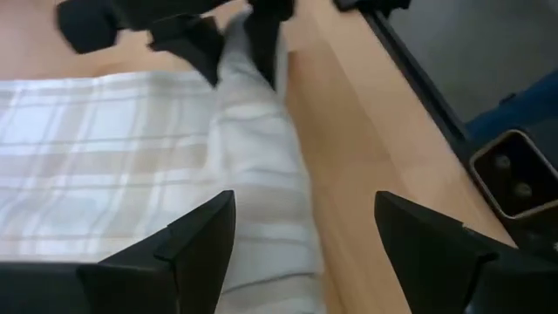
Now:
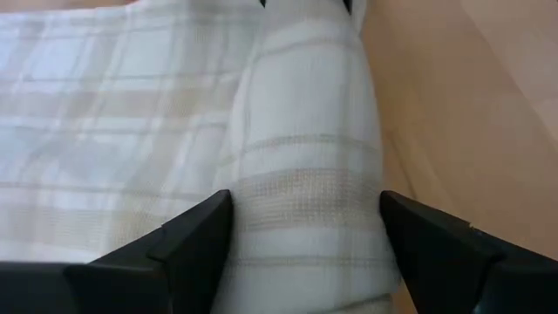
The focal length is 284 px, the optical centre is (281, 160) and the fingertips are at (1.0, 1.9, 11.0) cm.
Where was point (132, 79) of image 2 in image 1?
[100, 142]
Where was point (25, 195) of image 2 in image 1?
[7, 246]
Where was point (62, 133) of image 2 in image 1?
[36, 190]
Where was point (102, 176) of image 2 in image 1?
[81, 225]
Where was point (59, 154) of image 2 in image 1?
[36, 209]
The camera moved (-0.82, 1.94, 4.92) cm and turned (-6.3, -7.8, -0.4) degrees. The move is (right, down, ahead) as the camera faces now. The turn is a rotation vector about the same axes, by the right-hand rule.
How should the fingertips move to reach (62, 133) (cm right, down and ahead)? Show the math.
Same point in image 1: (36, 190)
Lens distortion: small
Corrected for the turn = (36, 190) rotated by (6.3, 7.8, 0.4) degrees = (98, 156)
Parallax in x = 98 - 62 = 36 px
Pixels from centre = 98 - 281 = -183 px
Depth = (focal length × move right - pixels from centre × move ahead) / parallax = (284 × (-0.82) - (-183) × 4.92) / 36 = (-232.88 - (-900.36)) / 36 = 667.48 / 36 = 18.5 cm
Right of the camera ≈ -14.5 cm
Down from the camera ≈ -1.8 cm
Offset = (right, down, depth) - fingertips = (-14.5, -1.8, 18.5) - (1.0, 1.9, 11.0) = (-15.5, -3.7, 7.5) cm
Between the fingers? no
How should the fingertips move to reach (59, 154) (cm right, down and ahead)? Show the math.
Same point in image 1: (36, 209)
Lens distortion: small
Corrected for the turn = (36, 209) rotated by (6.3, 7.8, 0.4) degrees = (99, 173)
Parallax in x = 99 - 59 = 40 px
Pixels from centre = 99 - 281 = -182 px
Depth = (focal length × move right - pixels from centre × move ahead) / parallax = (284 × (-0.82) - (-182) × 4.92) / 40 = (-232.88 - (-895.44)) / 40 = 662.56 / 40 = 16.6 cm
Right of the camera ≈ -13.2 cm
Down from the camera ≈ -0.4 cm
Offset = (right, down, depth) - fingertips = (-13.2, -0.4, 16.6) - (1.0, 1.9, 11.0) = (-14.2, -2.3, 5.6) cm
Between the fingers? no
